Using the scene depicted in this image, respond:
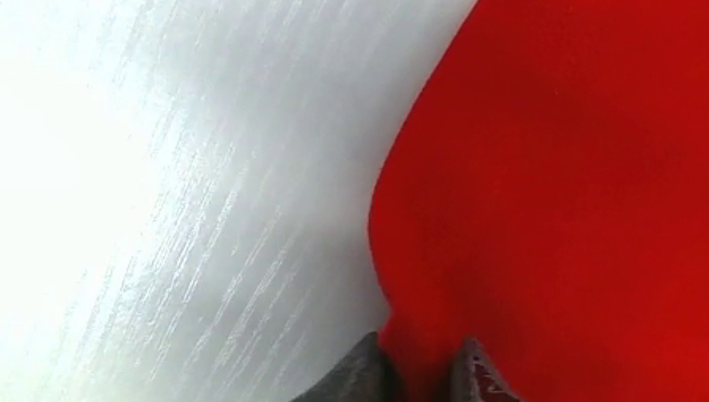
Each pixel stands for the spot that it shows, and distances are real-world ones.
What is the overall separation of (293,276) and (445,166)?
0.039 m

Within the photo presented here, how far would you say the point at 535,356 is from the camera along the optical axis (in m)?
0.142

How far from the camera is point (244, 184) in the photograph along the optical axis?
0.454 feet

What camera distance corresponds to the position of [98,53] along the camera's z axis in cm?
12.9

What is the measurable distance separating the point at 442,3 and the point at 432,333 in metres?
0.065

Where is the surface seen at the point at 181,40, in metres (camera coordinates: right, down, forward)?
(-0.030, -0.028, 0.130)

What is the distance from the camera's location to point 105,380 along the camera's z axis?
0.147 metres

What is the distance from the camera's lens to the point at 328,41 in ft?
0.435

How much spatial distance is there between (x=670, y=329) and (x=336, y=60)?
91 millimetres

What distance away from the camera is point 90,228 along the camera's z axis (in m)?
0.138

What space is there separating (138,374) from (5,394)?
0.026 m

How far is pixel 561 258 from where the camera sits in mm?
138

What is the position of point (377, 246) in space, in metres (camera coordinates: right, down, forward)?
(0.005, 0.009, 0.141)

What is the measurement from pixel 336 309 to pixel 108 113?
0.190ft

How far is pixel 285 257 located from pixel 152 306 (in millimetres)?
29

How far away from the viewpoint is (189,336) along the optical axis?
14.6cm

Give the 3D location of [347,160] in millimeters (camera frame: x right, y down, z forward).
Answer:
(-1, -8, 139)

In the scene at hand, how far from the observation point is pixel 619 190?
13.6 cm
